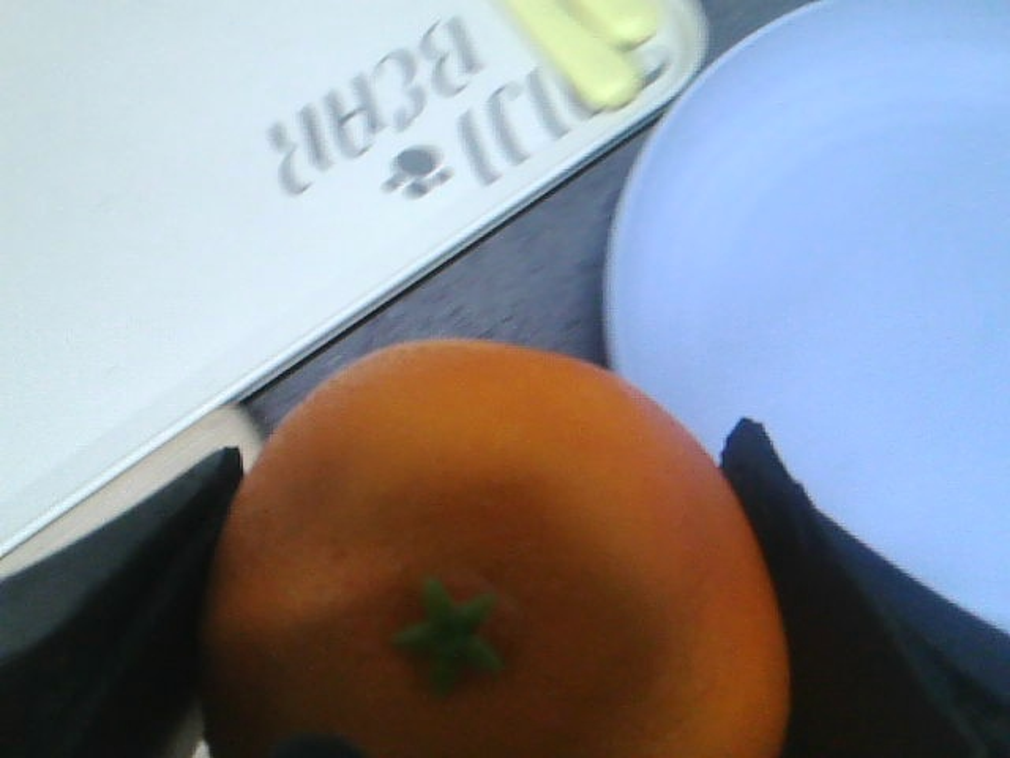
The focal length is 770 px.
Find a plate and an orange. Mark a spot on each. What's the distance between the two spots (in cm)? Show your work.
Plate: pixel (808, 267), depth ≈ 23.5 cm
Orange: pixel (510, 480), depth ≈ 8.2 cm
Gap across the image ≈ 9.8 cm
Depth gap = 23.5 − 8.2 = 15.3 cm
Distance = √(gap across the image² + depth gap²) = √(9.8² + 15.3²) = 18.2 cm
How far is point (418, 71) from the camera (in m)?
0.277
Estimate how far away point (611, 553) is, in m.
0.079
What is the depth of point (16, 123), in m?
0.273
